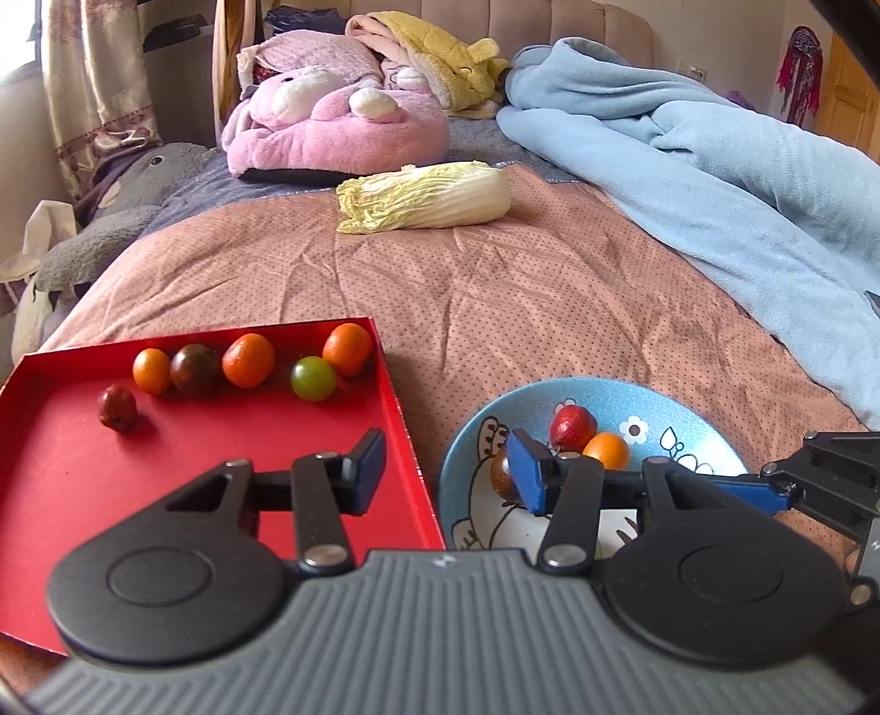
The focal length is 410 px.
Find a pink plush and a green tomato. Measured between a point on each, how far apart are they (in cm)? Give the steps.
Pink plush: at (303, 117), depth ≈ 54.1 cm
Green tomato: at (313, 378), depth ≈ 25.8 cm
Difference in the image plane ≈ 39.1 cm
Depth difference = 54.1 - 25.8 = 28.3 cm
Total distance = √(difference in the image plane² + depth difference²) = √(39.1² + 28.3²) = 48.3 cm
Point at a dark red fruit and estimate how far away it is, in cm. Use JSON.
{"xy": [572, 428], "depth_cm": 24.3}
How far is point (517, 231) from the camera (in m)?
0.46
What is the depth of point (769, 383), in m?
0.30
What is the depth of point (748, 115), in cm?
41.1
